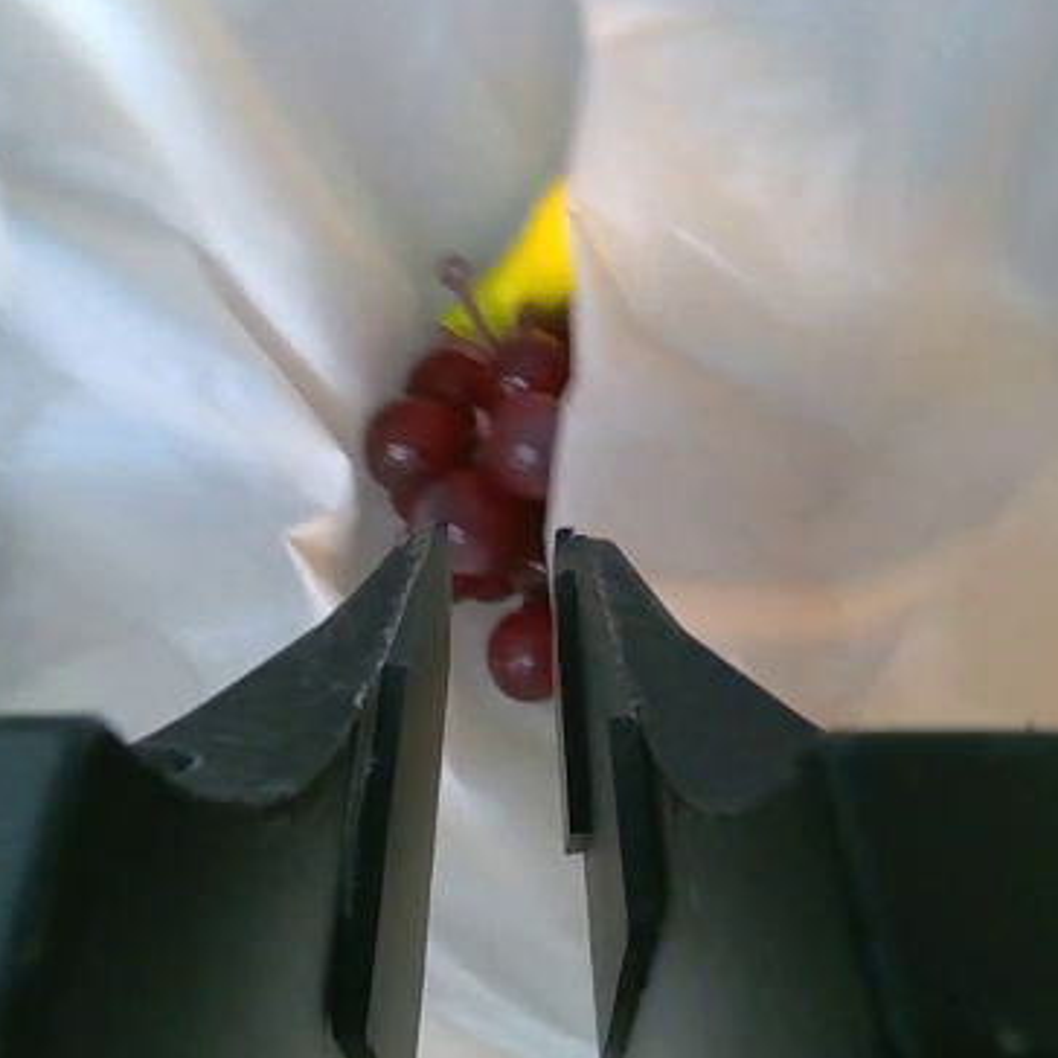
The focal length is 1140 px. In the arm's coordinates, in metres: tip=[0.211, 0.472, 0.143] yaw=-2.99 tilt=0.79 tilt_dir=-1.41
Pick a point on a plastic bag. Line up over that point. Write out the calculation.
Plastic bag: pixel (1004, 68)
Going straight down, the gripper lands at: (518, 487)
Gap right in the picture ≈ 0.105 m
Gap up in the picture ≈ 0.089 m
Picture right, in the arm's axes = (cos(yaw), sin(yaw)) = (cos(-2.99), sin(-2.99)) = (-0.989, -0.151)
Picture up, in the arm's axes = (-sin(yaw), cos(yaw)) = (0.151, -0.989)
Move = gap right × picture right + gap up × picture up = 0.105 × (-0.989, -0.151) + 0.089 × (0.151, -0.989) = (-0.090, -0.104) m
New position = tip + move = (0.211, 0.472) + (-0.090, -0.104) = (0.121, 0.368) m
Distance to move = √((-0.090)² + (-0.104)²) = 0.138 m
Lined up already (within 0.02 m)? 0.138 ≥ 0.02, so no
